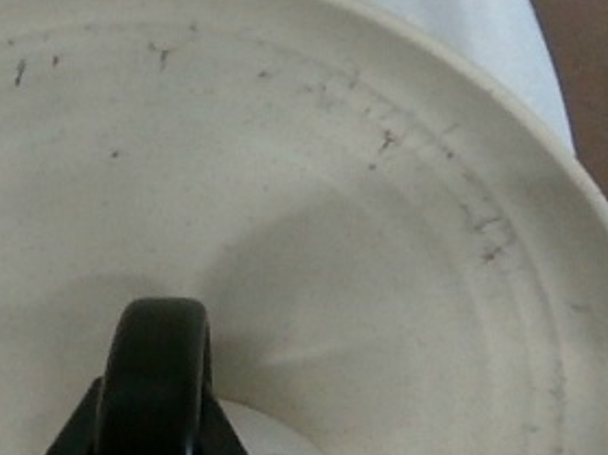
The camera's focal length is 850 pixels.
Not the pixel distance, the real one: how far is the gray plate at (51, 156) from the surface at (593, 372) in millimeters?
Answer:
131mm
